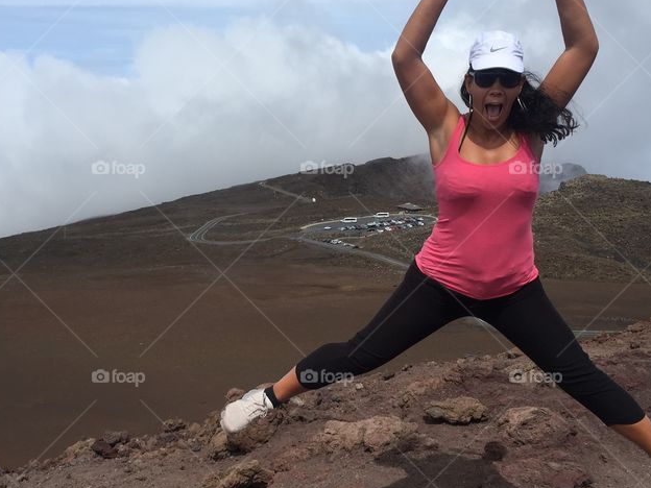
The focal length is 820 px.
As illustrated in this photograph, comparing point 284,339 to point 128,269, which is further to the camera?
point 128,269

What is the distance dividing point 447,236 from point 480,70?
838 millimetres

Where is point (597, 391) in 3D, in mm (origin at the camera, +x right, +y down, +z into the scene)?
(1390, 755, 4259)

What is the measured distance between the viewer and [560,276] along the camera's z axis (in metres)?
47.1

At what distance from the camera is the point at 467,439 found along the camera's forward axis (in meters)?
6.07

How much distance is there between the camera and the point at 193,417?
21586mm

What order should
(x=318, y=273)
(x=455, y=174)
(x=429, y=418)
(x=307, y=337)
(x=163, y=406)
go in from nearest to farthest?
1. (x=455, y=174)
2. (x=429, y=418)
3. (x=163, y=406)
4. (x=307, y=337)
5. (x=318, y=273)

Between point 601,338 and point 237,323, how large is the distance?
2725 centimetres

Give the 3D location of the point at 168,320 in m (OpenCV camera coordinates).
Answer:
(-7.46, 3.64, 38.99)

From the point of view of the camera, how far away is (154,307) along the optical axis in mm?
42141

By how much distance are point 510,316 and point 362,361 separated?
83 centimetres

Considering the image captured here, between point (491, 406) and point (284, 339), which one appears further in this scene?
point (284, 339)

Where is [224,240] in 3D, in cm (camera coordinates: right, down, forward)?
(-732, -27, 5966)

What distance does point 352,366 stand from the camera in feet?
14.9

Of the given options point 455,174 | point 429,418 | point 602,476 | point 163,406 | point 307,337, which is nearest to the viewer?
point 455,174

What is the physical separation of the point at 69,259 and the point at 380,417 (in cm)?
5342

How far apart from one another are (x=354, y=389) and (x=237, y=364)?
21663 mm

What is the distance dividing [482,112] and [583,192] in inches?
2345

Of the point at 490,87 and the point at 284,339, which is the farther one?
the point at 284,339

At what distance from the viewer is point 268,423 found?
7255 millimetres

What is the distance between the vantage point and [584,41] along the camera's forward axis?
4.14 metres

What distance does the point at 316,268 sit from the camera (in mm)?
48432

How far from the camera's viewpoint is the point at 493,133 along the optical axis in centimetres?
416
